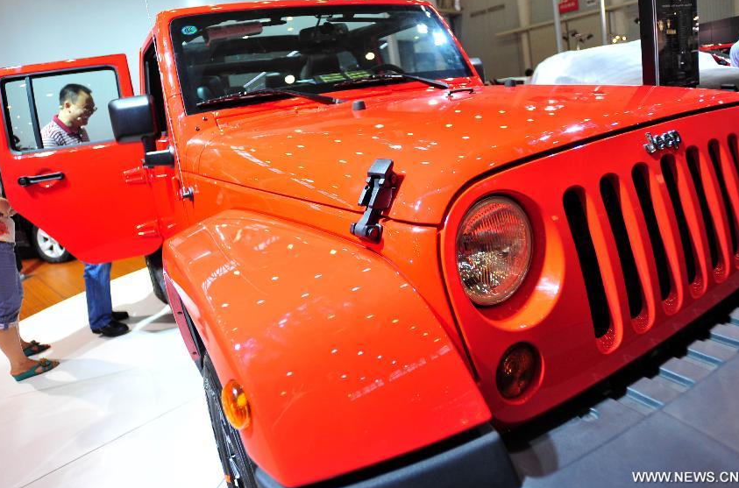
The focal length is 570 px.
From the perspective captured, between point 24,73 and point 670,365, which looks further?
point 24,73

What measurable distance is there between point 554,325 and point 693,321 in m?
0.47

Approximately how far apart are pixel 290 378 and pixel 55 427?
2.38 m

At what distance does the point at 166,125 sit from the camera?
264cm

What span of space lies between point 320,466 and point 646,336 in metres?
0.76

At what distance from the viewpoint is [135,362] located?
340cm

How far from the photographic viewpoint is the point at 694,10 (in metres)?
3.59

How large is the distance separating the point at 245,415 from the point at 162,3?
657 cm

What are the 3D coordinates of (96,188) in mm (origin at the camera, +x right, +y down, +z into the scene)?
(-1685, -342, 3500)

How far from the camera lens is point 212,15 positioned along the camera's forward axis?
2403mm

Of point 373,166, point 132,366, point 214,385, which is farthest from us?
point 132,366

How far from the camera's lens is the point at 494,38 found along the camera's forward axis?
1477cm

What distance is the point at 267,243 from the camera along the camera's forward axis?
4.46 feet

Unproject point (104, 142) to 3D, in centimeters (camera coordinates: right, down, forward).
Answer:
(-164, -63, 350)

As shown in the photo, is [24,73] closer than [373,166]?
No

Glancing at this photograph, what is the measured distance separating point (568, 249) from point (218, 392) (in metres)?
0.90

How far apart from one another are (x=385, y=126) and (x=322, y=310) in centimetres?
61

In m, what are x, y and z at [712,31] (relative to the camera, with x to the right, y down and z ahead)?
(7.48, -4.63, 12.24)

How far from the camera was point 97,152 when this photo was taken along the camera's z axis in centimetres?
346

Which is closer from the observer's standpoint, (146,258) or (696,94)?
(696,94)

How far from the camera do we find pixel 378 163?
3.81ft

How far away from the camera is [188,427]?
255 centimetres

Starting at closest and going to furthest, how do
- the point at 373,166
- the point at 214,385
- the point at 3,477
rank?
the point at 373,166 < the point at 214,385 < the point at 3,477
